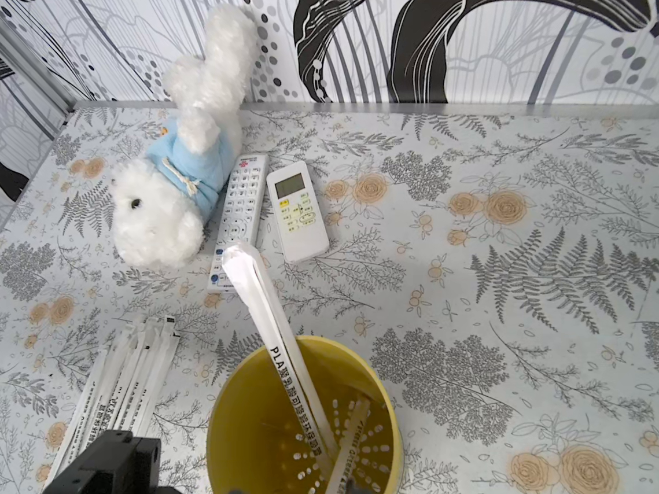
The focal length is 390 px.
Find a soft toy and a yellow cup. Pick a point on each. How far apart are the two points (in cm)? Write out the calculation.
Soft toy: at (165, 188), depth ≈ 43.6 cm
Yellow cup: at (242, 449), depth ≈ 26.6 cm
Gap across the image ≈ 23.4 cm
Depth gap = 43.6 − 26.6 = 17.0 cm
Total distance = √(gap across the image² + depth gap²) = √(23.4² + 17.0²) = 28.9 cm
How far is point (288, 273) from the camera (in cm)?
45.1
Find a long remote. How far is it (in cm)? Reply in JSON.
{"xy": [242, 203], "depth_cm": 48.5}
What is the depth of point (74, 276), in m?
0.554
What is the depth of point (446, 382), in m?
0.357
